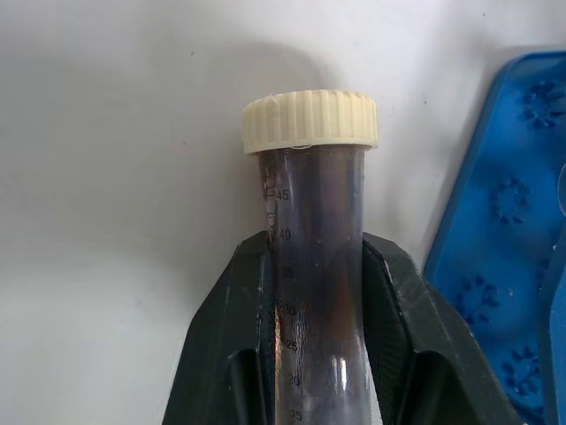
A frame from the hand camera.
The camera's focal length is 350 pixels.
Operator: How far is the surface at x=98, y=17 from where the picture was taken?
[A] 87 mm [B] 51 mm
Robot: [A]
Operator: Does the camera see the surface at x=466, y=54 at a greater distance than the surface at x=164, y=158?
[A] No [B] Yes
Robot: [B]
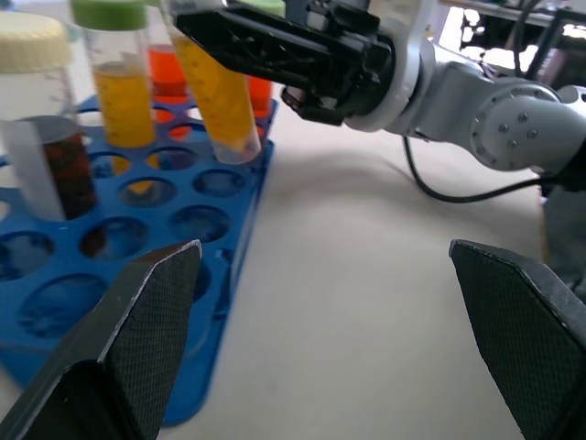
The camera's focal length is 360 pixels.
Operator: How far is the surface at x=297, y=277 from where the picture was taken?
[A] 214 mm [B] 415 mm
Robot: [A]
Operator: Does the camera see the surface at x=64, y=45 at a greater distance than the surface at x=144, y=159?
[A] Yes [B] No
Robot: [B]
